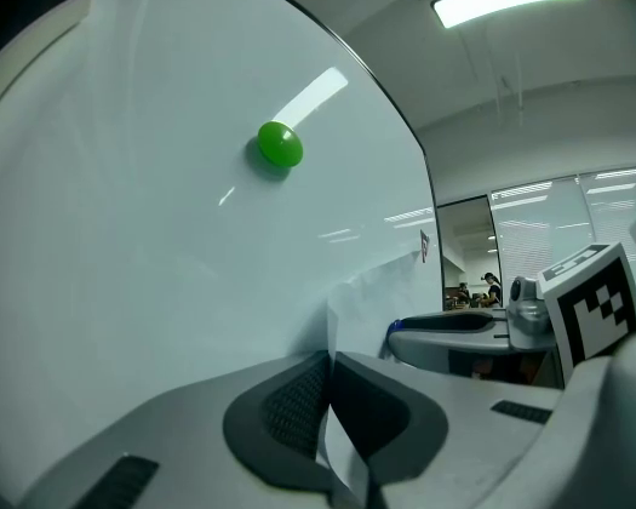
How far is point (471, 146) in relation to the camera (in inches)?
69.20

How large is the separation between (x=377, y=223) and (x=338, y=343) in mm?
118

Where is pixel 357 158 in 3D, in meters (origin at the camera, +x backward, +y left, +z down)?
(-0.168, -0.039, -0.096)

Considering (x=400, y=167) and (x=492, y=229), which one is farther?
(x=492, y=229)

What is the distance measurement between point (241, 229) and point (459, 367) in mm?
164

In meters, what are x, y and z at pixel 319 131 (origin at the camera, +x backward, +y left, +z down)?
(-0.133, 0.000, -0.099)

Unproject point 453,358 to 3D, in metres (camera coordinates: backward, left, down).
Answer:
(-0.099, -0.096, 0.073)

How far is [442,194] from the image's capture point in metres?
2.096

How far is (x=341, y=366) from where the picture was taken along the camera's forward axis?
90mm

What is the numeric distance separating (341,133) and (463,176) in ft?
8.806

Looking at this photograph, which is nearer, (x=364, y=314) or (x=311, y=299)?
(x=311, y=299)

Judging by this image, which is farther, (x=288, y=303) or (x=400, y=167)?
(x=400, y=167)

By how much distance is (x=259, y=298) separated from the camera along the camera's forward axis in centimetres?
8.6

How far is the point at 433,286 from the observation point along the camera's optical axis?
311 millimetres

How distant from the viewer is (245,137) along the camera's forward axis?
8.9cm

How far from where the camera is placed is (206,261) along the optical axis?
0.235 feet

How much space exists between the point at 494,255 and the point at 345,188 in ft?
9.511

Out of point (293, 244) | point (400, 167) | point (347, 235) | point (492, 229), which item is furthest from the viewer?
point (492, 229)

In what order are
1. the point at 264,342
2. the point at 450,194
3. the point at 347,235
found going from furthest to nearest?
the point at 450,194
the point at 347,235
the point at 264,342

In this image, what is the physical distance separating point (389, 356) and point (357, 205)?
0.152 m

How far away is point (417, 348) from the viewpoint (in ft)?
0.405

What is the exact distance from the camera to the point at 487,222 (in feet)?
6.043

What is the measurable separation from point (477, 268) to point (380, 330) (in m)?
3.003
